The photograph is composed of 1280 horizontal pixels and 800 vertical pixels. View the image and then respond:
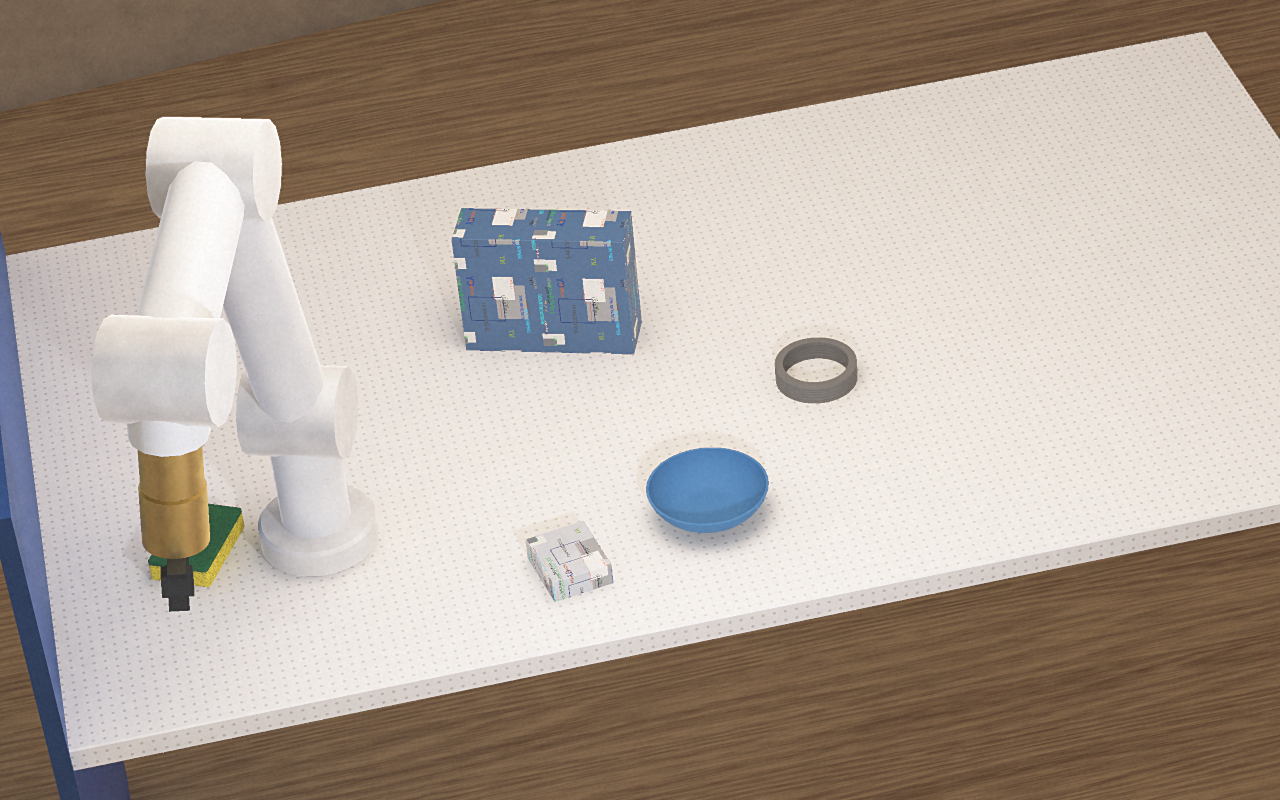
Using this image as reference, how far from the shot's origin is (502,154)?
238.33 inches

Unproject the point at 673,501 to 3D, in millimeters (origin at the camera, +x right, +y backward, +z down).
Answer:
(37, -3814, 112)

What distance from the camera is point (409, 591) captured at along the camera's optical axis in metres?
3.739

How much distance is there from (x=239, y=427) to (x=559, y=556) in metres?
0.371

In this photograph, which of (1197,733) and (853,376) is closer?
(853,376)

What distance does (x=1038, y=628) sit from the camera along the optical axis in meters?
4.965

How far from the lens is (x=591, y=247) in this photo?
12.985ft

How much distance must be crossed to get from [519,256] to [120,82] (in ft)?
8.314

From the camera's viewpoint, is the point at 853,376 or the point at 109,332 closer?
the point at 109,332

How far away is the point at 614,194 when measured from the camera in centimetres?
431.3

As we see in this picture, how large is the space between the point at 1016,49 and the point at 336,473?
2.747 metres

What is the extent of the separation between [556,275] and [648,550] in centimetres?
39.8

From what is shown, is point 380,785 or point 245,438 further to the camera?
point 380,785

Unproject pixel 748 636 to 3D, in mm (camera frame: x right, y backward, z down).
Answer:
(157, -5000, 343)

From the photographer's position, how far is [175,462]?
320.7 cm

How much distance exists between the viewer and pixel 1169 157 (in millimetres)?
4283

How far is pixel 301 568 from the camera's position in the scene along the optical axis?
3.760m

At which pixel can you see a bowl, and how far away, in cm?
[707, 489], 383.1 cm
